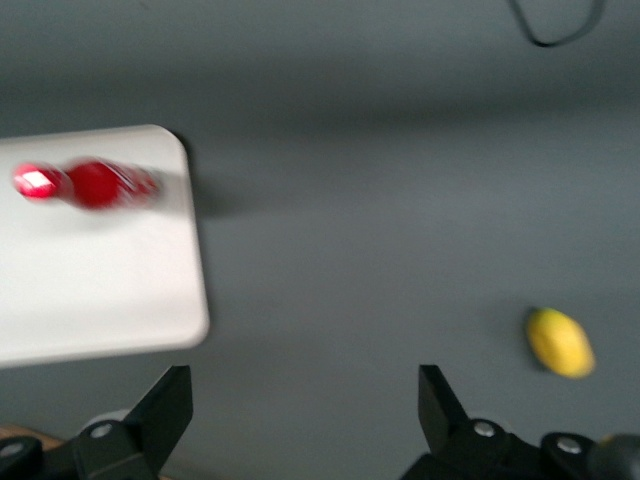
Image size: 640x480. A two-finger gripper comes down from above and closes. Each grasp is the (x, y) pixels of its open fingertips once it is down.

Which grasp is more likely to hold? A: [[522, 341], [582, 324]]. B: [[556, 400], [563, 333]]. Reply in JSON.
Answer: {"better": "A", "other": "finger_hits_object"}

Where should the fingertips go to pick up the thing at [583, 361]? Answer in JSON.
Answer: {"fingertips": [[550, 373], [557, 305]]}

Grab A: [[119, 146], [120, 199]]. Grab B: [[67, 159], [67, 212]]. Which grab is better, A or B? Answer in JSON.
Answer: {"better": "B", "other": "misses"}

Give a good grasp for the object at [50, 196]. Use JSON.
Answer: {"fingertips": [[71, 217], [73, 156]]}

